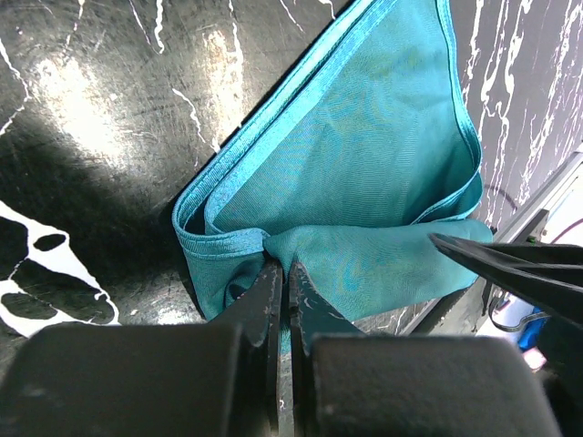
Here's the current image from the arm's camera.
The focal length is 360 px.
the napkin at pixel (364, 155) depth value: 18.3 cm
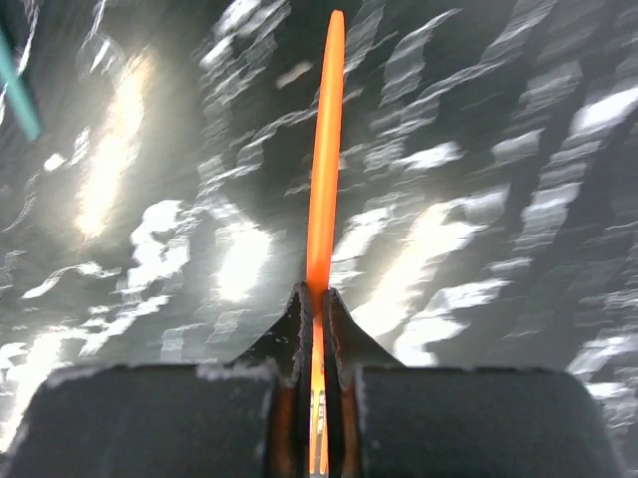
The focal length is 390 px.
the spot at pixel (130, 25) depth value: 17.4 cm
